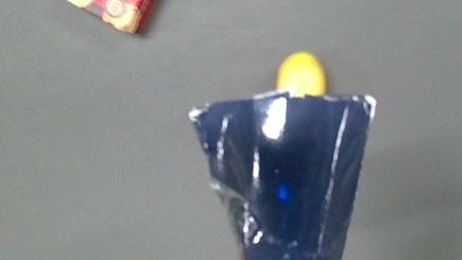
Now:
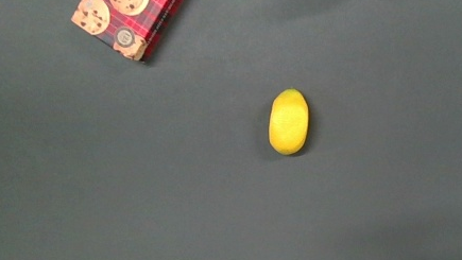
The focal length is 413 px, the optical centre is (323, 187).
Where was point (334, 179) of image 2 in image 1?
hidden
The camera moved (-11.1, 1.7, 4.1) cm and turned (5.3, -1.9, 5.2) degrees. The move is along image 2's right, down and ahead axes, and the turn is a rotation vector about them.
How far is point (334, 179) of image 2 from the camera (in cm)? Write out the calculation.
Match in image 1: hidden, so can't triangulate
Depth by eye ≈ 57.9 cm
